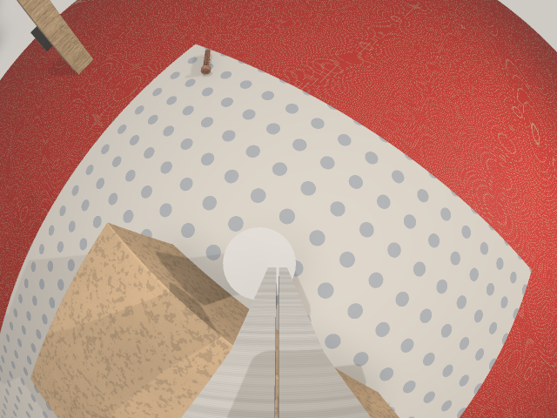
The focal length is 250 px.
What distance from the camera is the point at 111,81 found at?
1120 millimetres

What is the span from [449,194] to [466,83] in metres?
1.449

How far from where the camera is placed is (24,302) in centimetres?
19.7

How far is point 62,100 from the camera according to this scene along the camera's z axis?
3.715ft

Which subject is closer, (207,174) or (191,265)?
(191,265)

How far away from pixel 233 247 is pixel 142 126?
0.729 feet

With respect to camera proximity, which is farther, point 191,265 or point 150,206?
point 150,206

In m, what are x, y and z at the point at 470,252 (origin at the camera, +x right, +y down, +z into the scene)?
(0.199, 0.045, 0.200)

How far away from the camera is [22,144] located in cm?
106.9

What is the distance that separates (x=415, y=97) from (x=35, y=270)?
55.69 inches

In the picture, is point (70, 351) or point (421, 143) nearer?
point (70, 351)

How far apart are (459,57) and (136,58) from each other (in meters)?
2.064

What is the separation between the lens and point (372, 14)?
120.4 centimetres

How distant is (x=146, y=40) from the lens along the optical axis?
1.209 meters

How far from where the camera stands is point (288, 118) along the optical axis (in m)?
0.245

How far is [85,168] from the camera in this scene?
242 mm

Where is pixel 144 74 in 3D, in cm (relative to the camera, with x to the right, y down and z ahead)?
(-74.9, -75.4, 110.7)

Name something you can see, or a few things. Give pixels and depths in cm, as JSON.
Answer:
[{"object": "box", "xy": [144, 334], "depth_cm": 10.4}, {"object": "bolt", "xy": [206, 63], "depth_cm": 26.2}, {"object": "cylinder", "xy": [256, 259], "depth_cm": 12.1}]
